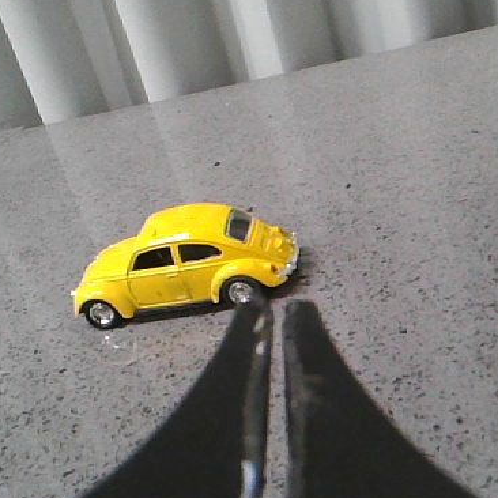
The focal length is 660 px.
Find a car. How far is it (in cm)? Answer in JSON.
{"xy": [206, 251], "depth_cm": 29.4}
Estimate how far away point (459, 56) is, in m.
0.558
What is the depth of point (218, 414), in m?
0.077
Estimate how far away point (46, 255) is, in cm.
40.5
